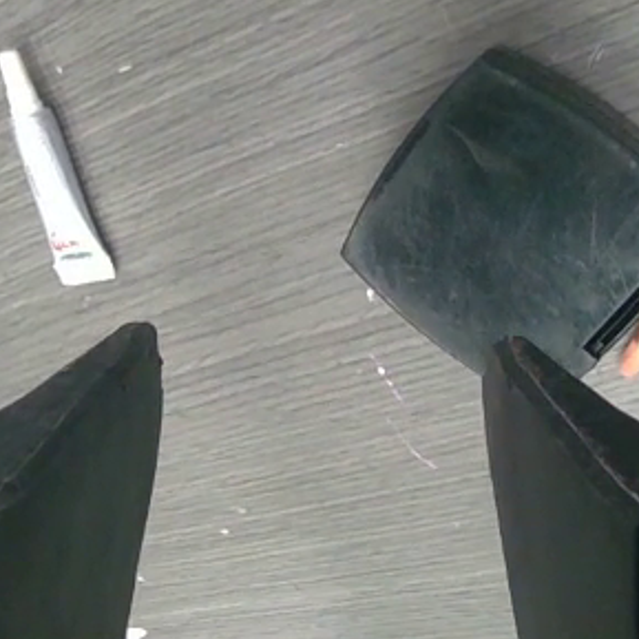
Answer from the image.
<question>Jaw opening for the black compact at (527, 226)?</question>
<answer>~0.066 m</answer>
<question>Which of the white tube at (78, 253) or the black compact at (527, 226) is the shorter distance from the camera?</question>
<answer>The black compact</answer>
